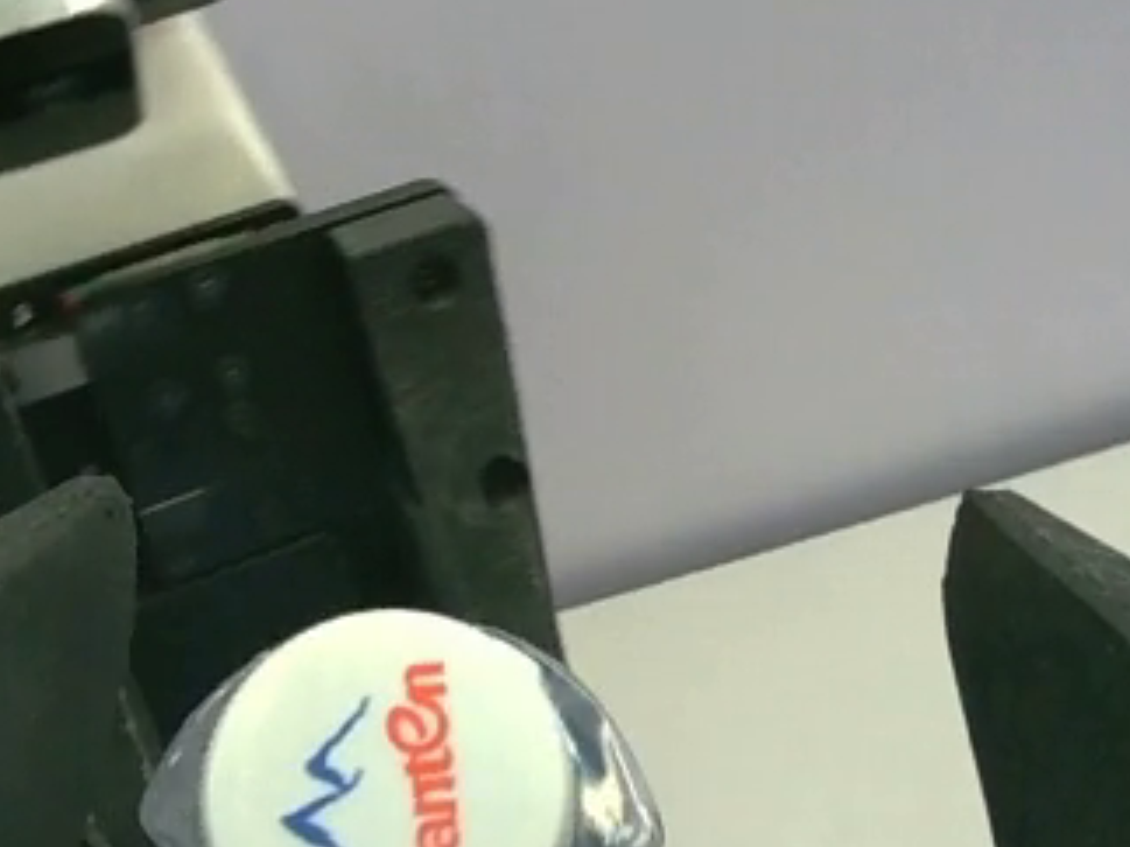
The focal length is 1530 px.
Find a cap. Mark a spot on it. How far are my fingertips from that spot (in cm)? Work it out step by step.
Where the fingertips would meet: pixel (535, 507), depth ≈ 14.9 cm
Cap: pixel (386, 796), depth ≈ 12.5 cm
Forward = object depth − fingertip depth = 12.5 − 14.9 = -2.4 cm
Right of the fingertips ≈ -1.2 cm
Down from the fingertips ≈ 2.1 cm
Straight-line distance = √(forward² + right² + down²) = √((-2.4)² + (-1.2)² + 2.1²) = 3.4 cm
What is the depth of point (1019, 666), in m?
0.125
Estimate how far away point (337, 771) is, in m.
0.126
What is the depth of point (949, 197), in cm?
80.4
